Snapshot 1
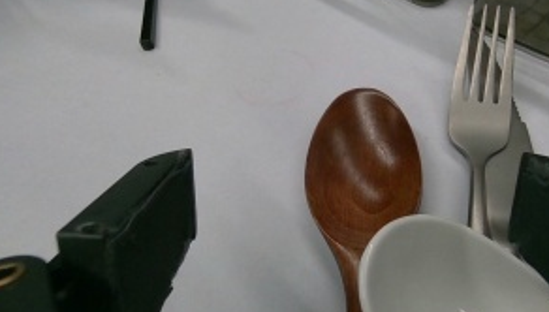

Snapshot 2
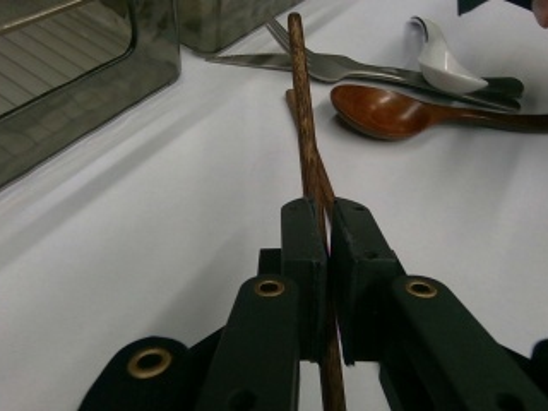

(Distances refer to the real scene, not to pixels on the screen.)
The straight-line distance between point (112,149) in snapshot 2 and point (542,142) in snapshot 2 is 265 mm.
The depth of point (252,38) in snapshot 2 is 255 mm.
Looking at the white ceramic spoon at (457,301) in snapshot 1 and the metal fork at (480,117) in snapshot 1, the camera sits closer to the white ceramic spoon.
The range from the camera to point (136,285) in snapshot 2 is 146 mm.
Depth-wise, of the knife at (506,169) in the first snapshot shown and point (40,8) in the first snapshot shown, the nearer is the knife at (506,169) in the first snapshot shown.
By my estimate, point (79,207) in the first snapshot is 166 mm from the camera.
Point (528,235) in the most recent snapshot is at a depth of 192 mm.
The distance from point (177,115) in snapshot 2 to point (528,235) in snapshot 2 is 199 mm.
